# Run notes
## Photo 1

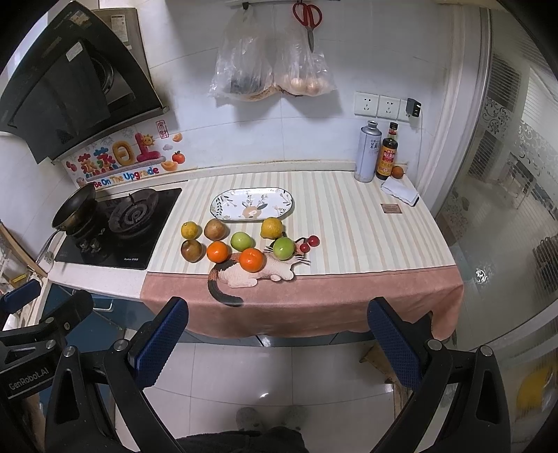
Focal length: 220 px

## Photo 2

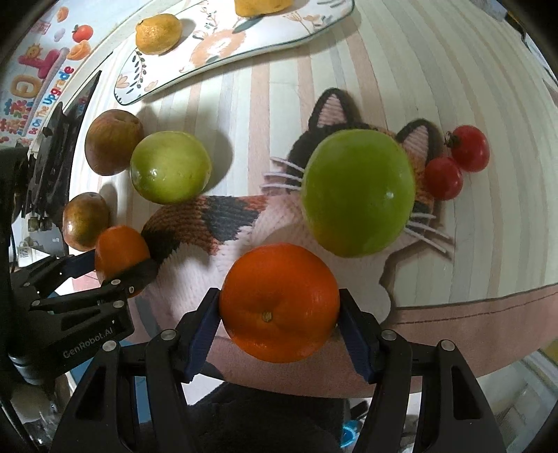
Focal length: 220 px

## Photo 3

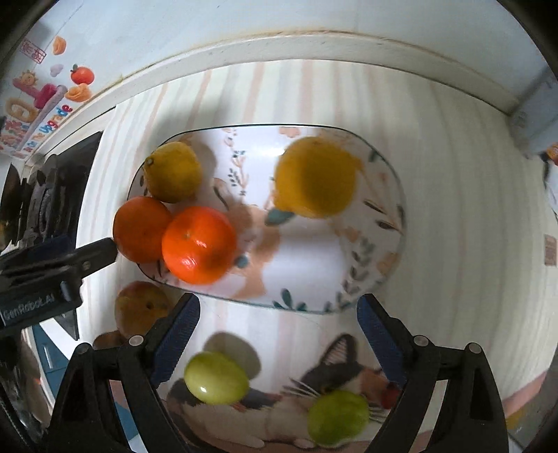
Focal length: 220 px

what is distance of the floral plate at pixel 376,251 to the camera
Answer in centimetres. 16 cm
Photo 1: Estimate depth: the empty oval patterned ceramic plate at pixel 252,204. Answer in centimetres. 73 cm
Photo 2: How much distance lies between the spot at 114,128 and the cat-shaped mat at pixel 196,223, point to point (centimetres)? 12 cm
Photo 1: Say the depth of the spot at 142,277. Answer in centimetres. 57 cm
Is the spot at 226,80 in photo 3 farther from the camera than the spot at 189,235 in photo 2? yes
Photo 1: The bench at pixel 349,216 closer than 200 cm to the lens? yes
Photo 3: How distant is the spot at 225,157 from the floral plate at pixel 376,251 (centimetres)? 17 cm
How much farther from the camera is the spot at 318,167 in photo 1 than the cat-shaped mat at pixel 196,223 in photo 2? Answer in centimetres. 68 cm
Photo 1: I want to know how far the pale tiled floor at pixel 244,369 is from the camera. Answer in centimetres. 104 cm
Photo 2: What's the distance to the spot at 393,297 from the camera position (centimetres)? 12 cm
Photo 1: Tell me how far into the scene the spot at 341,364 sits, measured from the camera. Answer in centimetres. 103 cm
